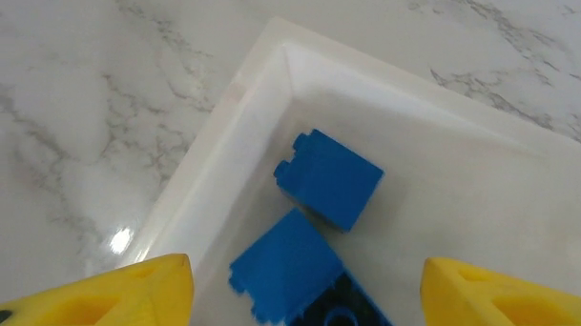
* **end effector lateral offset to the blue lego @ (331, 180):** 0.4 in to the right
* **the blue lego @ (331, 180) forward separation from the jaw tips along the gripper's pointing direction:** 2.9 in
